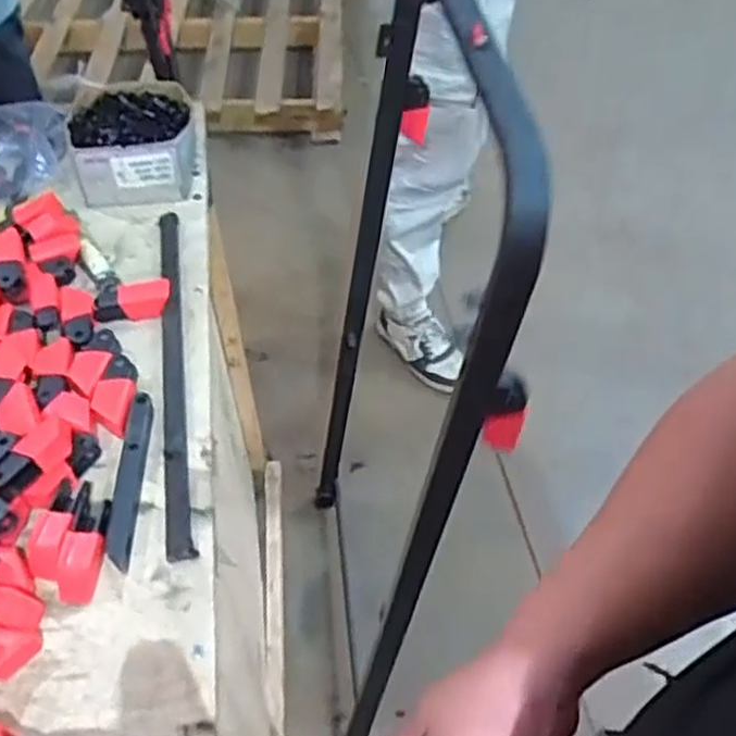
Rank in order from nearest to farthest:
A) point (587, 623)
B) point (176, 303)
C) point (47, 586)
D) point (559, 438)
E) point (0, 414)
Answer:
point (587, 623)
point (47, 586)
point (0, 414)
point (176, 303)
point (559, 438)

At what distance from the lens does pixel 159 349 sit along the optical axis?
93.6cm

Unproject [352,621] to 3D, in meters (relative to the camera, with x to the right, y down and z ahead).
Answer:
(-0.031, 0.511, 1.675)

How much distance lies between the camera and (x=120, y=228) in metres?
1.108

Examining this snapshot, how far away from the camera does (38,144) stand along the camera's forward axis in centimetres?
119.6

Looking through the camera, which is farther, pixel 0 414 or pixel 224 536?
pixel 224 536

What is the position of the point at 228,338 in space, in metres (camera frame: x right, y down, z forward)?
(-0.241, -0.051, 1.405)

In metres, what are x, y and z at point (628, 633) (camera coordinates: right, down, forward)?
(0.146, 0.149, 0.469)

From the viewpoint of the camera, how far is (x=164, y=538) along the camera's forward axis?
0.739 meters

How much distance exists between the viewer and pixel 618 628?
46.7 cm

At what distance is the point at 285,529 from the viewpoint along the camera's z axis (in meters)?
1.669

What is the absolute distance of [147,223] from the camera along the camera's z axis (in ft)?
3.704

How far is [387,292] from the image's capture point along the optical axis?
2.028m

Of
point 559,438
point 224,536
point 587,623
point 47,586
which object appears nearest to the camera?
point 587,623

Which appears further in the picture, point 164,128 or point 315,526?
point 315,526

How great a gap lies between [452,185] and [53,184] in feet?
3.188

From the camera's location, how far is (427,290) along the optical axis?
2.025 m

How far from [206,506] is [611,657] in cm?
41.2

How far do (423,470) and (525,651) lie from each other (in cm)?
141.5

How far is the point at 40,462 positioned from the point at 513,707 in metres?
0.493

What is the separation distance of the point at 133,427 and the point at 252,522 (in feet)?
2.673

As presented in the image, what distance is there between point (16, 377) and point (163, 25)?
83.0 centimetres

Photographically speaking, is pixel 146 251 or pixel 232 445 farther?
pixel 232 445
